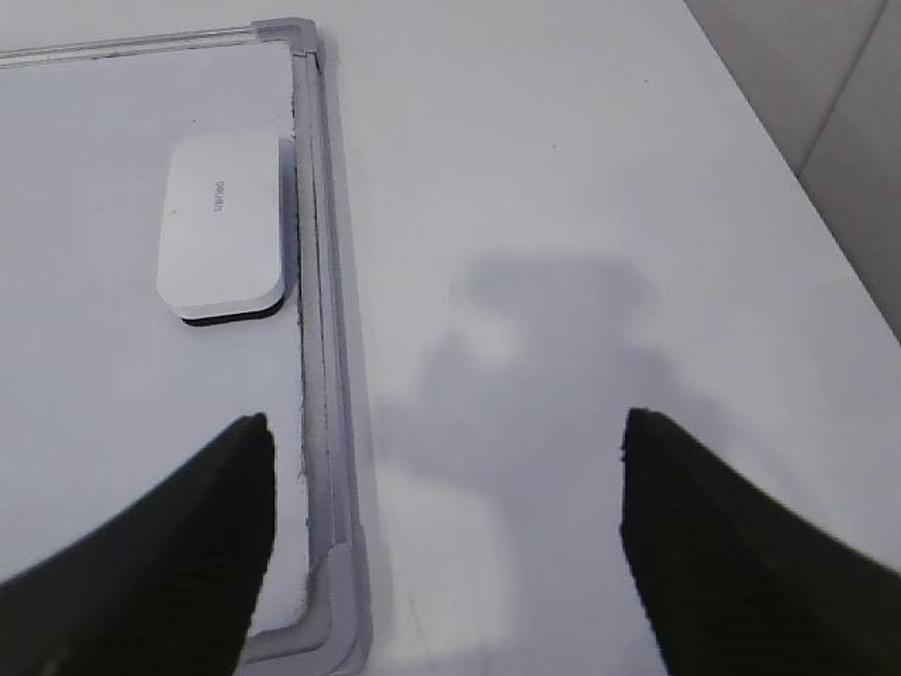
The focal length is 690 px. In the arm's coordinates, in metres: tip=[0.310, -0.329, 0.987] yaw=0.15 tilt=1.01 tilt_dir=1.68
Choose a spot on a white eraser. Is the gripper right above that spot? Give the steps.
White eraser: at (220, 273)
Where the gripper would land: (410, 639)
Error right in the picture ≈ -0.101 m
Error up in the picture ≈ 0.168 m
Picture right, in the arm's axes = (cos(yaw), sin(yaw)) = (cos(0.15), sin(0.15)) = (0.989, 0.149)
Picture up, in the arm's axes = (-sin(yaw), cos(yaw)) = (-0.149, 0.989)
Move = error right × picture right + error up × picture up = -0.101 × (0.989, 0.149) + 0.168 × (-0.149, 0.989) = (-0.125, 0.151) m
New position = tip + move = (0.310, -0.329) + (-0.125, 0.151) = (0.185, -0.178) m
Distance to move = √((-0.125)² + 0.151²) = 0.196 m
Lined up (within 0.02 m)? 0.196 ≥ 0.02, so no
